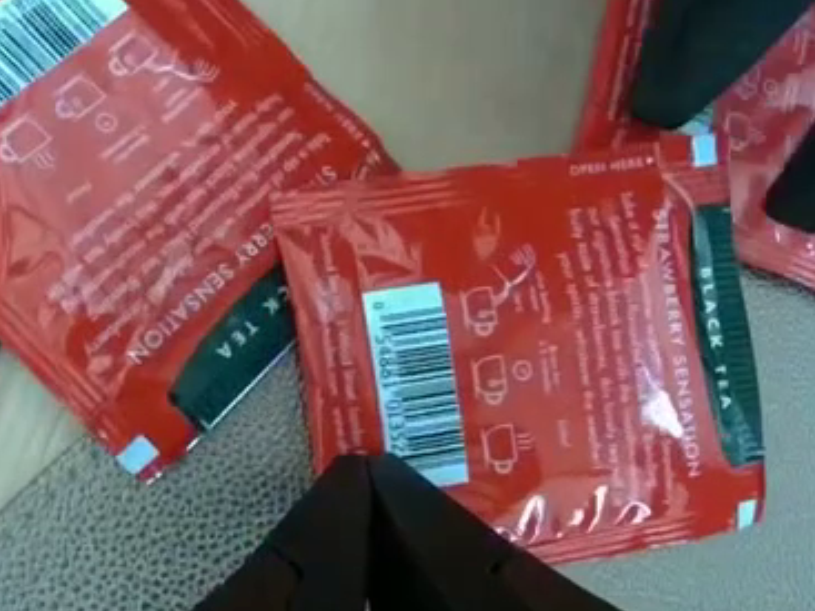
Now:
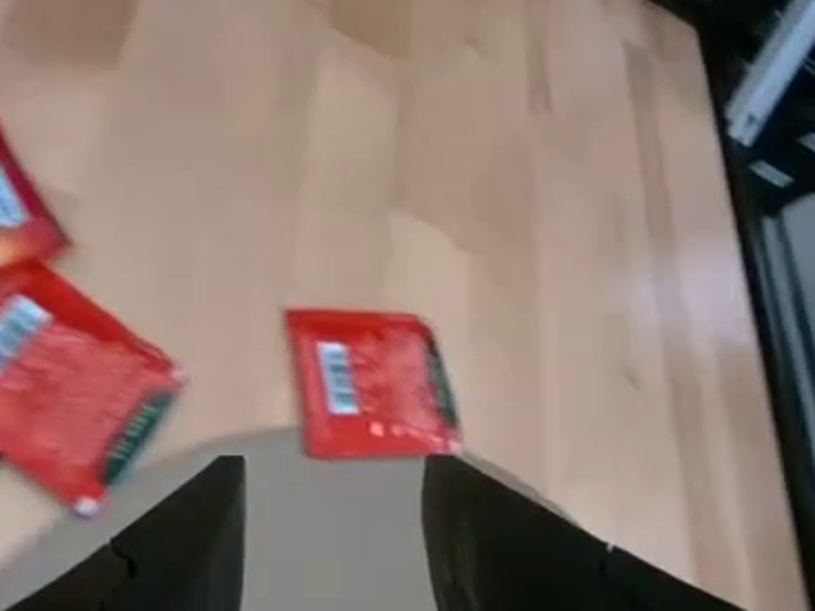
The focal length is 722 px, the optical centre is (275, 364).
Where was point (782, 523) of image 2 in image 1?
out of view
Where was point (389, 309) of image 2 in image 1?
out of view
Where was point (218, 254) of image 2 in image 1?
out of view
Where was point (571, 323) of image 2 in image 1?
out of view
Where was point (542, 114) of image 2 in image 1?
out of view
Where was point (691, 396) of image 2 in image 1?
out of view
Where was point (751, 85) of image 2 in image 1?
out of view
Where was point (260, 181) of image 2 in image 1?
out of view
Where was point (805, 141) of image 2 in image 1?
out of view
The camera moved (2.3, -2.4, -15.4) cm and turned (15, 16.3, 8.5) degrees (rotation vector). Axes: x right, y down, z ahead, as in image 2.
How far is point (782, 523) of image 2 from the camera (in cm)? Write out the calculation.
In image 1: out of view, so can't triangulate
Depth by eye ≈ 39.7 cm
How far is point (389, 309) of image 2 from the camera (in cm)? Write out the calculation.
In image 1: out of view, so can't triangulate
Depth by eye ≈ 32.5 cm
